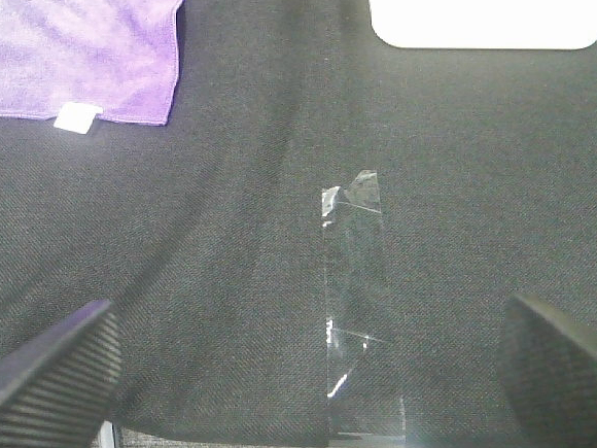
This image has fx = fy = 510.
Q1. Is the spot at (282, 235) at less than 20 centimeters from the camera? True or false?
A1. False

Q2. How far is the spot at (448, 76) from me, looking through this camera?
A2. Approximately 42.3 centimeters

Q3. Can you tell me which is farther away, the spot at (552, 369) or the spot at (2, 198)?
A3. The spot at (2, 198)

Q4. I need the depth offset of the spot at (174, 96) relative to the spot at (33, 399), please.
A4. Approximately 33.4 centimeters

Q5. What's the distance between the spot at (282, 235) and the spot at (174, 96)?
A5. Approximately 15.9 centimeters

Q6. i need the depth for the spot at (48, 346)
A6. Approximately 9.5 centimeters

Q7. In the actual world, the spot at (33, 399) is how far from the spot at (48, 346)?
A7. Approximately 1.0 centimeters

